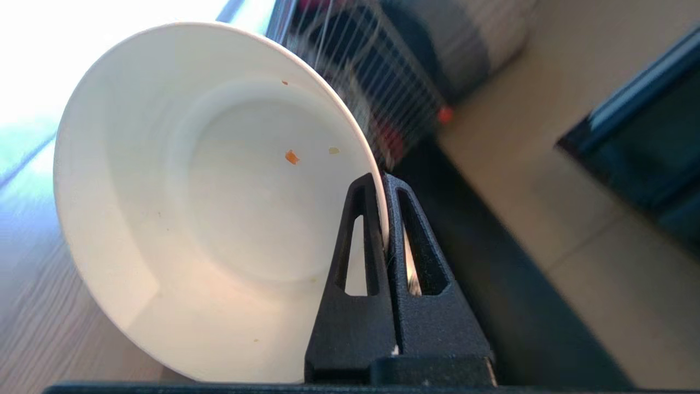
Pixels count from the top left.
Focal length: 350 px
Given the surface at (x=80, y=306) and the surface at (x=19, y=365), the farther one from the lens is the surface at (x=80, y=306).
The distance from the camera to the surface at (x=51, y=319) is 0.701 metres.
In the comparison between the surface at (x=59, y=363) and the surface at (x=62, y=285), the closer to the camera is the surface at (x=59, y=363).
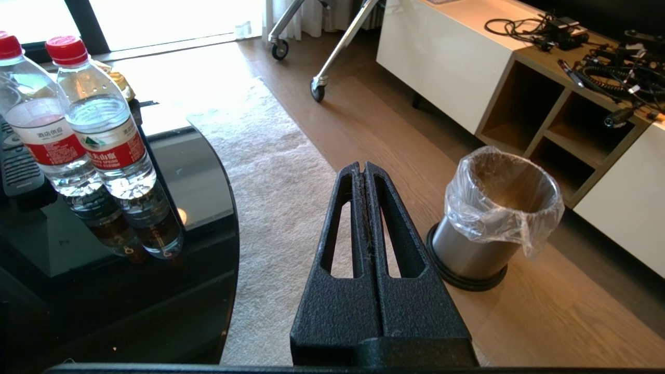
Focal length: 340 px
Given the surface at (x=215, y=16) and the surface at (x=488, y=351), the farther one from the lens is the surface at (x=215, y=16).
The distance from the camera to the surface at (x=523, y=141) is 1.146 metres.
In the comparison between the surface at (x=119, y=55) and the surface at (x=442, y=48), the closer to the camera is the surface at (x=442, y=48).
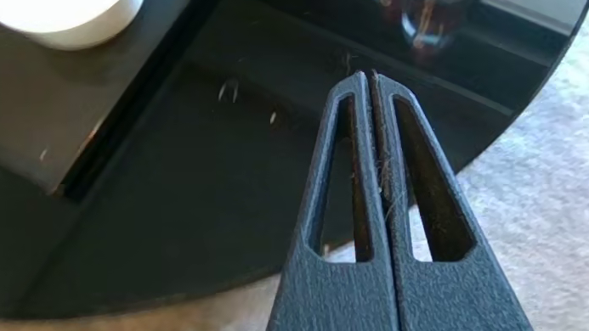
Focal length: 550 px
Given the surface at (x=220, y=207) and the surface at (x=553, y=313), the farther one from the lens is the surface at (x=553, y=313).
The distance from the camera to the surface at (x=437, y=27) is 0.423 metres.
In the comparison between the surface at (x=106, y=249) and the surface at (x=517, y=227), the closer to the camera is the surface at (x=106, y=249).
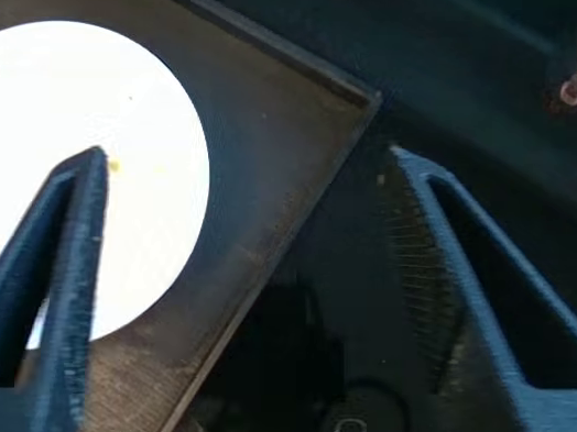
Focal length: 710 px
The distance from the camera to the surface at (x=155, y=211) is 0.275 metres.
